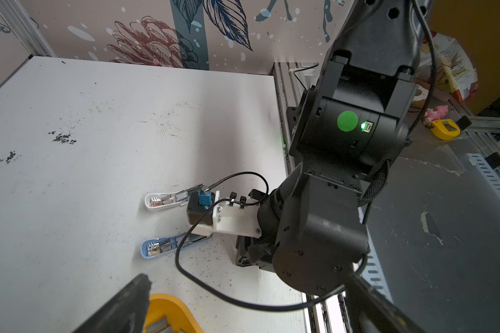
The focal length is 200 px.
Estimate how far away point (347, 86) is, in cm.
15.8
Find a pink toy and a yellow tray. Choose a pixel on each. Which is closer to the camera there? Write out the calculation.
Pink toy: at (435, 114), depth ≈ 53.5 cm
Yellow tray: at (166, 306), depth ≈ 25.6 cm
Compare the depths: 25.6 < 53.5
Closer: yellow tray
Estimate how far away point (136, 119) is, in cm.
47.7
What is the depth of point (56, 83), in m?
0.518
